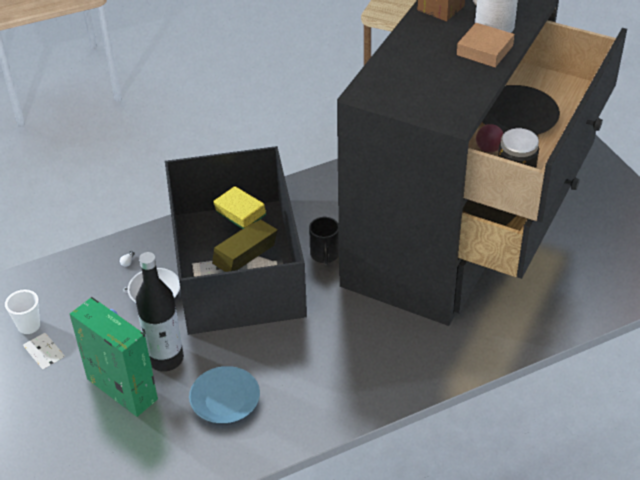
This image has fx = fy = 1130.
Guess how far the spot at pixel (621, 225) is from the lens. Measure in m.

~2.62 m

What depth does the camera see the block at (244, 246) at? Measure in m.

~2.43 m

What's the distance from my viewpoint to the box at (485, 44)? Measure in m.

~2.21 m

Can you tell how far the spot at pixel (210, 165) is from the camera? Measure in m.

~2.58 m

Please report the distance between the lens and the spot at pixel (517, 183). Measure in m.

~2.09 m

